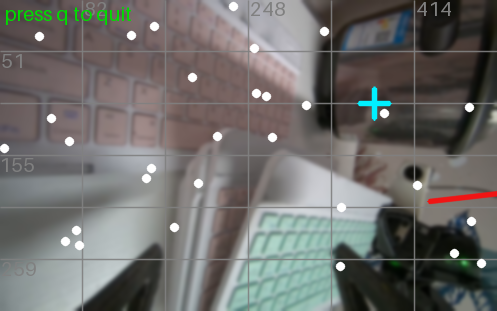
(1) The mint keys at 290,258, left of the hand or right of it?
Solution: Right
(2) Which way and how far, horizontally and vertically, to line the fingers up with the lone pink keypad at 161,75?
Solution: Left 0.055m / up 0.079m
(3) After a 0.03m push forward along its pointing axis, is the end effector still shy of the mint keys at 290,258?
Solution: No
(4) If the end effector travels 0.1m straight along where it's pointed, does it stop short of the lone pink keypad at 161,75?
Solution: No
